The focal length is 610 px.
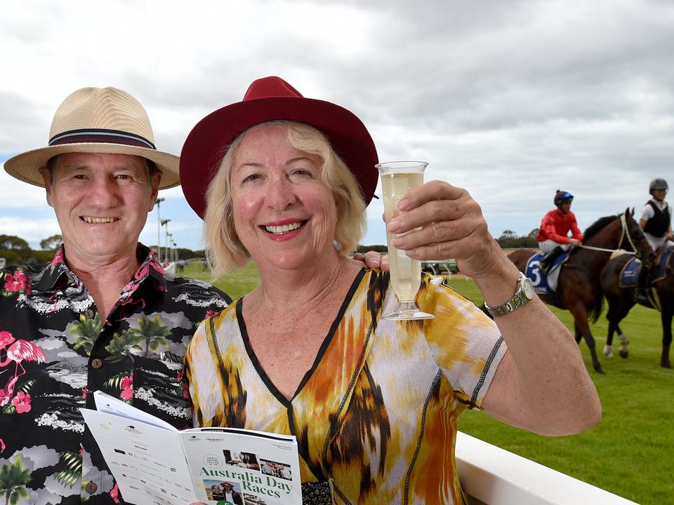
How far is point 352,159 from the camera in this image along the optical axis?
238 cm

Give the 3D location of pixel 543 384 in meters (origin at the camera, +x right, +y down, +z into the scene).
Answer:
(0.54, 0.35, 1.64)

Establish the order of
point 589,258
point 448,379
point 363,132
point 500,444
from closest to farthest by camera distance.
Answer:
point 448,379, point 363,132, point 500,444, point 589,258

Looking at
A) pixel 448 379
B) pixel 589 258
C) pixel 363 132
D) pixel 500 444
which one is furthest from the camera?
pixel 589 258

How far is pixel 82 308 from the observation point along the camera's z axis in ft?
7.86

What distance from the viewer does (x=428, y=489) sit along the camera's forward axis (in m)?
1.99

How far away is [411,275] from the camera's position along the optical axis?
1.65 m

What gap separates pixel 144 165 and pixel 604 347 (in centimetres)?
1172

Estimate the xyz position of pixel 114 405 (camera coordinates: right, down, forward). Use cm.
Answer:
(-67, 46, 179)

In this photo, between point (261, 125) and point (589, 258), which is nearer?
point (261, 125)

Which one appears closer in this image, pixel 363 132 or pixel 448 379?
pixel 448 379

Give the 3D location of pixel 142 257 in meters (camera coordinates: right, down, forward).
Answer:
(-0.91, 0.02, 2.78)

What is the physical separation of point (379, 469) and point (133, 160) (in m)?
1.68

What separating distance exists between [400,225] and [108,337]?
4.81ft

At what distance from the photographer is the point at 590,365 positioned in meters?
11.5

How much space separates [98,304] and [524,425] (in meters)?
1.76

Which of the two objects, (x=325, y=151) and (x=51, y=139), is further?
(x=51, y=139)

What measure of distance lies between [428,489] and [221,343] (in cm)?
89

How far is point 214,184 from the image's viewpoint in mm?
2410

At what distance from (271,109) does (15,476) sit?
1615 millimetres

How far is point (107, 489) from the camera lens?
215 centimetres

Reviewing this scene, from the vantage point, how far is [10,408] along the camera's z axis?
219 centimetres

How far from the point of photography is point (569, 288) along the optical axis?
11.1 metres
